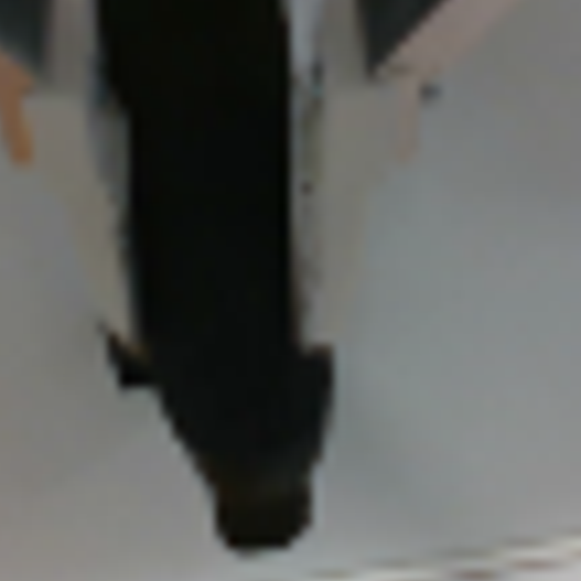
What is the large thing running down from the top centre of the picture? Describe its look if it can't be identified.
A long black shape, narrowing at the bottom
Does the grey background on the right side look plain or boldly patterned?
Plain
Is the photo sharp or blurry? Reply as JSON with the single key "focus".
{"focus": "blurry"}
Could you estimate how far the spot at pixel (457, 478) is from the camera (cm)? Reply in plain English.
Roughly 36.3 centimetres from the viewpoint.
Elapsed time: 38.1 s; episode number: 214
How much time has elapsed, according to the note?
38.1 s
